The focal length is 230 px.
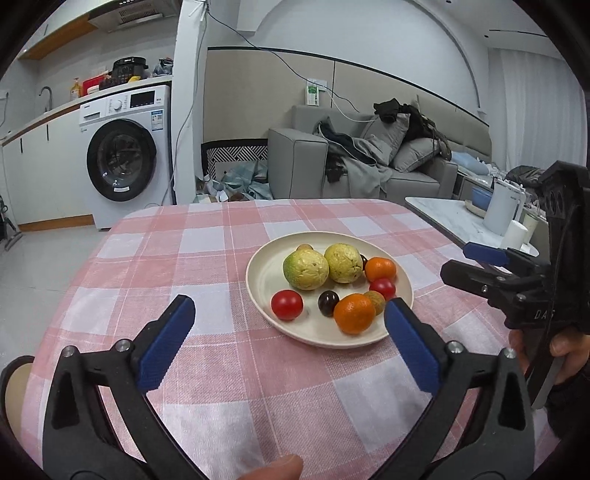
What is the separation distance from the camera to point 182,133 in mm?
1058

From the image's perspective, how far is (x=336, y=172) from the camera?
1.144 metres

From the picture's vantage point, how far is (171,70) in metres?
0.910

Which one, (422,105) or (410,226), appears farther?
(422,105)

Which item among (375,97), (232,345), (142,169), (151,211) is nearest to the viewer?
(232,345)

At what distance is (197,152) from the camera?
51.50 inches

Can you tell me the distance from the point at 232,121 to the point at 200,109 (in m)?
0.341

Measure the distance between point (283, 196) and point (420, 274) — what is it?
105.8 centimetres

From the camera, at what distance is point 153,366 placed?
0.204ft

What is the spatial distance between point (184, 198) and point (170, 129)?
0.419 m

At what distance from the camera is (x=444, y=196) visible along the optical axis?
4.850 ft

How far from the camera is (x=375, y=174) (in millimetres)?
1199

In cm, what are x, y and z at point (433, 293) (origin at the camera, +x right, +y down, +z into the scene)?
(20.0, 8.6, 25.9)

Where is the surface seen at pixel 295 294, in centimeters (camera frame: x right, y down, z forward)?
(0.7, 6.2, 21.6)

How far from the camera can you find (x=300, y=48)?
138.5 centimetres

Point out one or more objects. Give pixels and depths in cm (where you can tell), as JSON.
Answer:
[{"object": "tablecloth", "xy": [207, 266], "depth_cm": 28.8}, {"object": "washing machine", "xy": [125, 155], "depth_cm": 110.2}, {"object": "cream plate", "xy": [257, 280], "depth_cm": 25.9}, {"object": "marble side table", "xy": [446, 218], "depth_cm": 75.5}, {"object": "white kettle", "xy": [503, 206]}, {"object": "grey sofa", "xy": [297, 165], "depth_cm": 108.3}]

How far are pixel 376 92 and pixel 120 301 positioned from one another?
222.3 cm

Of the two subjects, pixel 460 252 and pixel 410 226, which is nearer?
pixel 460 252
